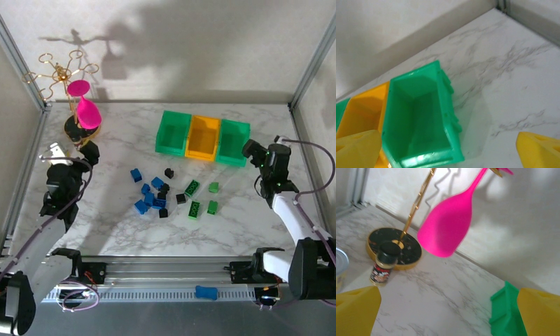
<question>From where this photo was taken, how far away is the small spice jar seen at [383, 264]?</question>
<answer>25.6cm.</answer>
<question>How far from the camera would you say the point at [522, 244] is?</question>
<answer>52.7cm.</answer>
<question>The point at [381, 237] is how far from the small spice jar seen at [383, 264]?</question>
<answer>14.8cm.</answer>
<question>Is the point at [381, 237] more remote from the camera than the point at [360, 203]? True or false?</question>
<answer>False.</answer>
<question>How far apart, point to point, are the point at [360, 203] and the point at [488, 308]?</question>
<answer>57.4cm.</answer>
